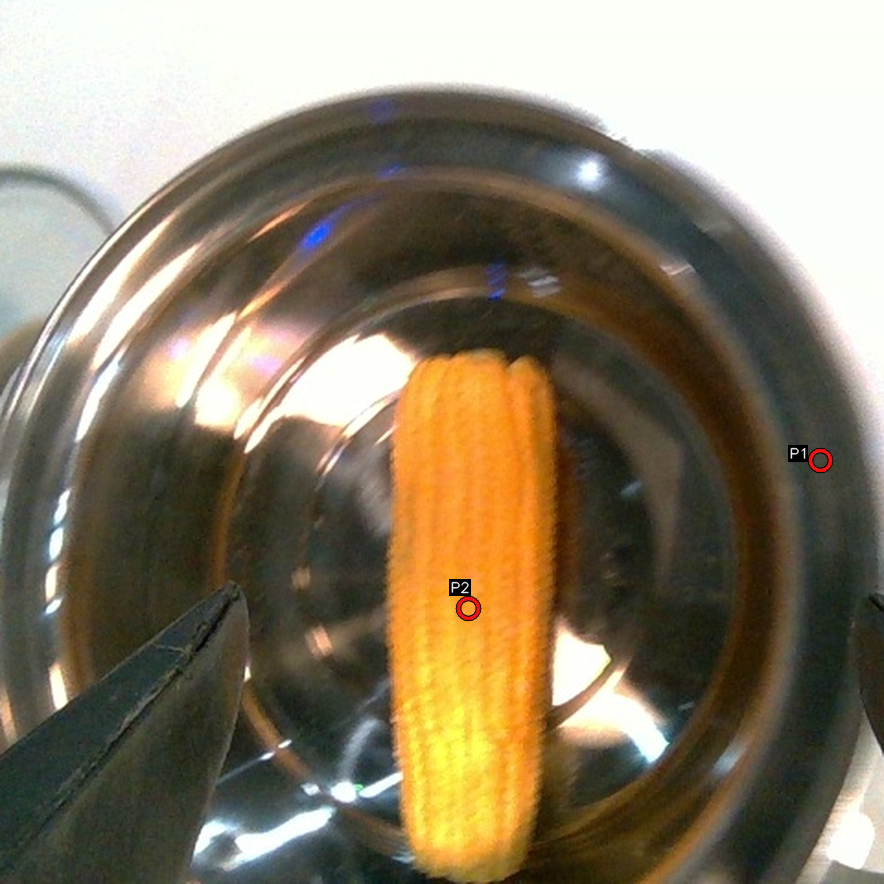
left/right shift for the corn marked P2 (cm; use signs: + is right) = -1.4
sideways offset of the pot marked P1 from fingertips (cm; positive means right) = 6.4
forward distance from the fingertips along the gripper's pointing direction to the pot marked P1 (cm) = 6.1
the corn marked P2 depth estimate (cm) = 22.7
